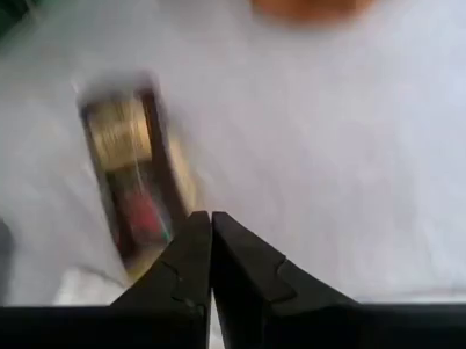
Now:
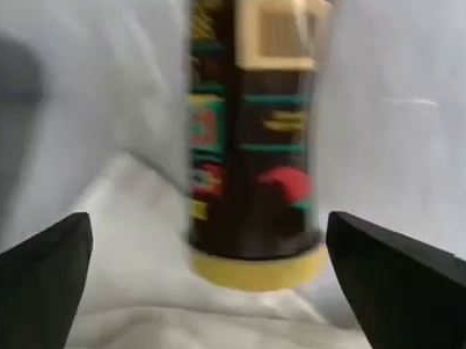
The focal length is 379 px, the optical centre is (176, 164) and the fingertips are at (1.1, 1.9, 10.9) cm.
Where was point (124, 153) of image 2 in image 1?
[74, 267]
